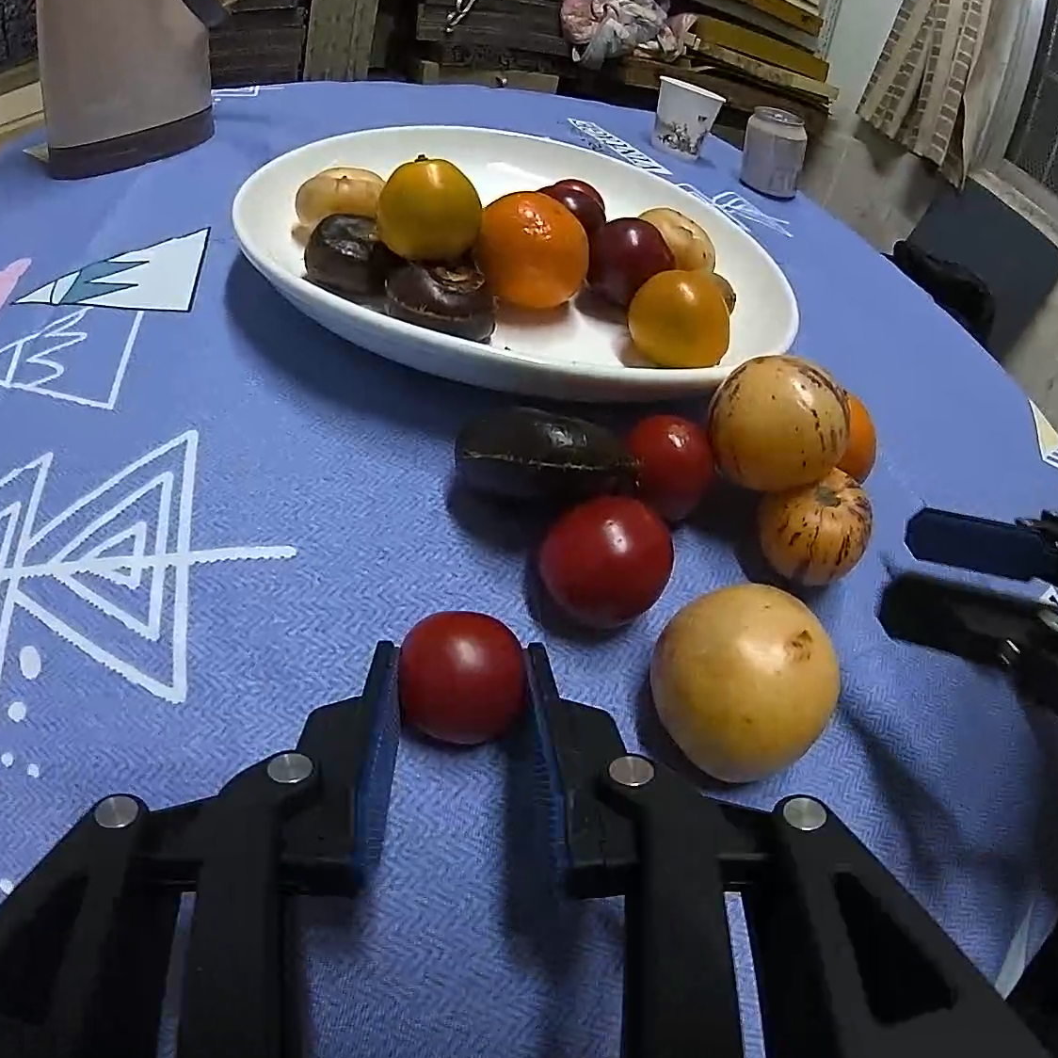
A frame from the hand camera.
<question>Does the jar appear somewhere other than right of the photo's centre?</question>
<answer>no</answer>
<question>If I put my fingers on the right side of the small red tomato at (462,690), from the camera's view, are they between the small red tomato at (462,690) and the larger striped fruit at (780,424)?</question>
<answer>yes</answer>
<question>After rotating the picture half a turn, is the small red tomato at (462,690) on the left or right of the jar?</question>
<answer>right</answer>
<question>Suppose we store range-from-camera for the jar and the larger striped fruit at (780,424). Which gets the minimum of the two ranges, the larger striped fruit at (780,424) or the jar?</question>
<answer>the larger striped fruit</answer>
